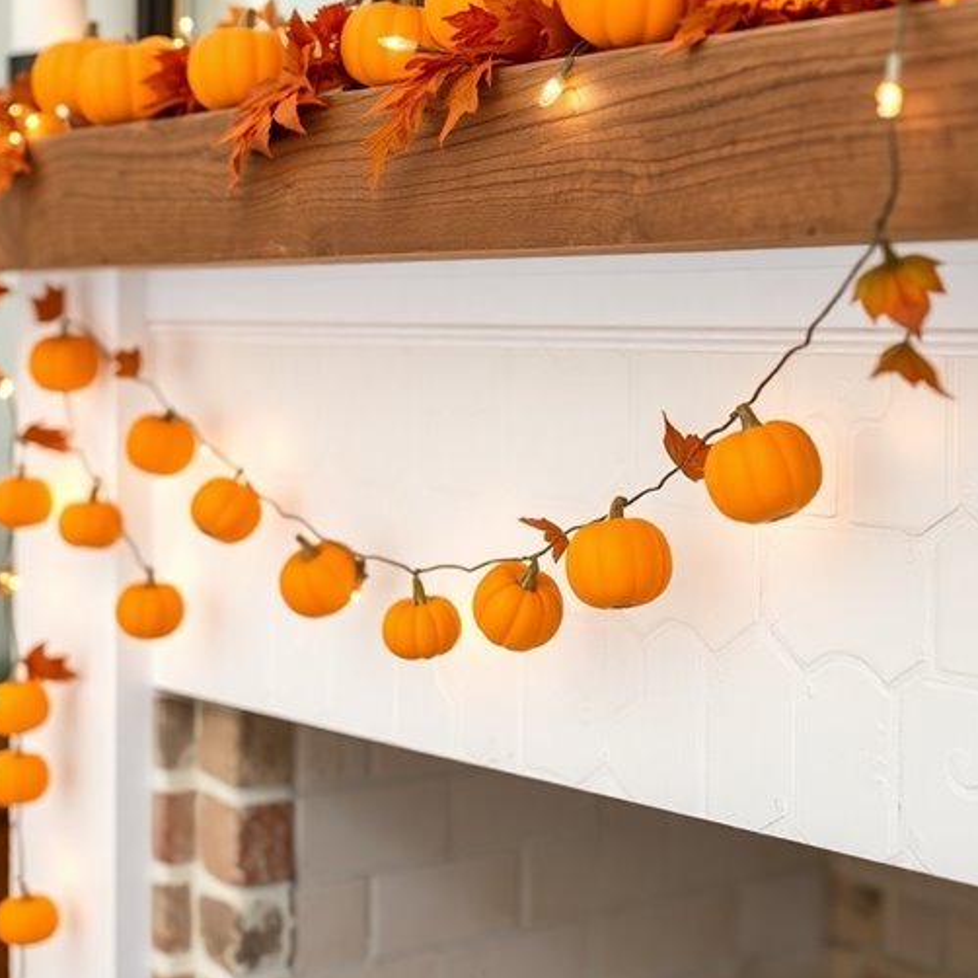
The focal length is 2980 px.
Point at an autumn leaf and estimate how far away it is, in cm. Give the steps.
Position in the image: (423, 96)
Opposite edges: (369, 152), (478, 55)
Span in pixels = sqrt((478 - 369)**2 + (152 - 55)**2) = 146 px
Actual span ~ 8.2 cm
Distance from the camera = focal length * actual span / span in pixels = 2980 * 8.2 / 146 = 167.4 cm
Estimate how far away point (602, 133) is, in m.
1.61
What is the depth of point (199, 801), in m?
2.27
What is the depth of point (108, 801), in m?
2.26
